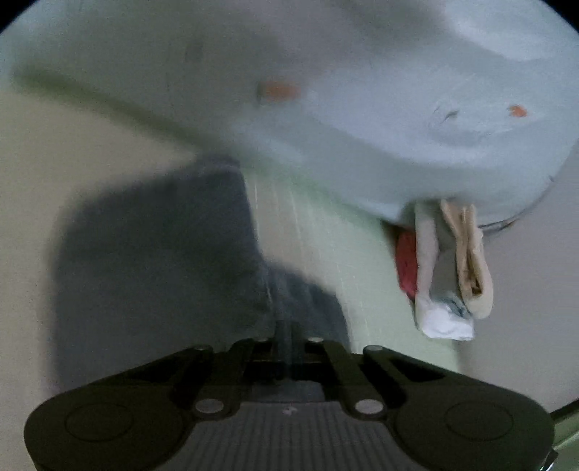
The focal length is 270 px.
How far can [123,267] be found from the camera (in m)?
0.218

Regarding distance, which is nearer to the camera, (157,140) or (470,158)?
(157,140)

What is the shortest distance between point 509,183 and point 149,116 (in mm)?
721

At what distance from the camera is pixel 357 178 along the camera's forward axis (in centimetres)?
46.1

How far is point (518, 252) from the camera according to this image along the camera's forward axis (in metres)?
0.574

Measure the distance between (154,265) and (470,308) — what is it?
519mm

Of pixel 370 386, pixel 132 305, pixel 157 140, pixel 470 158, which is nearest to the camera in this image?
pixel 370 386

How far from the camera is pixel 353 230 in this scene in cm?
55.5

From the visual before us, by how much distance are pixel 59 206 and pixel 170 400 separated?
26.8cm

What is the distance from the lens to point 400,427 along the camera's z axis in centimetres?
5.1

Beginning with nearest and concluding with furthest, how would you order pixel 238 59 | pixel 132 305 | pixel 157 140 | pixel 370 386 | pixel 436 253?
pixel 370 386
pixel 132 305
pixel 238 59
pixel 157 140
pixel 436 253

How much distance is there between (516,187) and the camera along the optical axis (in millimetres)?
460

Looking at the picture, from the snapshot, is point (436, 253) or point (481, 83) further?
point (436, 253)

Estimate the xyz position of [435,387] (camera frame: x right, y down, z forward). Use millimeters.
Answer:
(41, 33, 63)

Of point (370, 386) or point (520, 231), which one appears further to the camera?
point (520, 231)

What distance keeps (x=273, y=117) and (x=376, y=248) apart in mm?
367

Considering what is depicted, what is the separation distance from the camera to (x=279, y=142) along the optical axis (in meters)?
0.380

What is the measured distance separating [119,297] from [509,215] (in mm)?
851

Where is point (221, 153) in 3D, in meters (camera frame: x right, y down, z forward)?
(-0.109, -0.181, 0.400)

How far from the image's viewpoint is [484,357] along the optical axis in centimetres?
61.5

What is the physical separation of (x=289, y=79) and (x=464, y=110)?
0.280 metres

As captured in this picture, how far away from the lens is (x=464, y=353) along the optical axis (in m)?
0.655

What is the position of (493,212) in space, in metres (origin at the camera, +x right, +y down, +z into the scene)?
(0.526, -0.142, 0.548)
